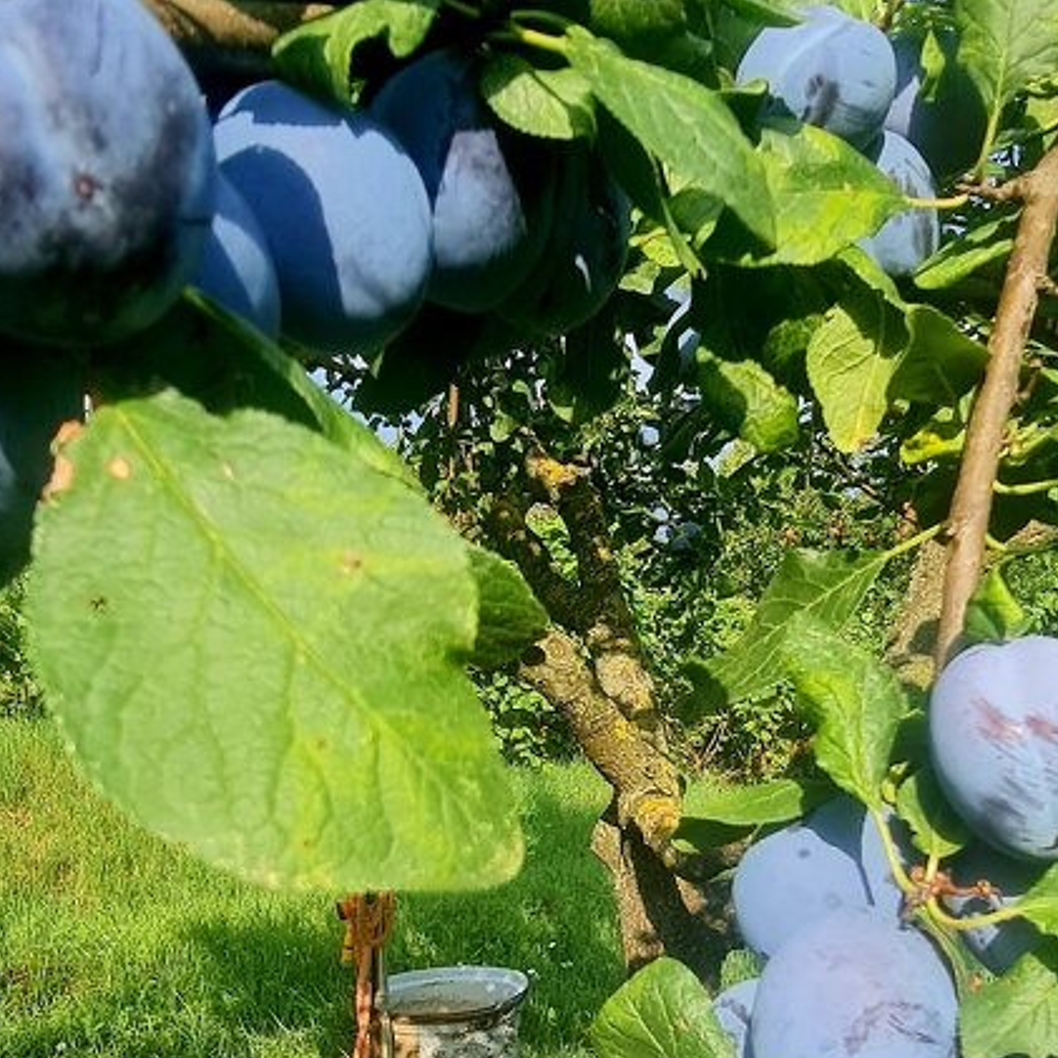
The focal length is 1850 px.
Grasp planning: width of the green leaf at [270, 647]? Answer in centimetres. 4.9 centimetres
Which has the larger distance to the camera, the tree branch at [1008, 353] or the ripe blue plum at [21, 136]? the tree branch
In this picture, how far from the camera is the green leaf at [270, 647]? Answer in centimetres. 21.0 centimetres
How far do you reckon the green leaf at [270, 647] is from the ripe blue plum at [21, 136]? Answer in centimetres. 6.2 centimetres
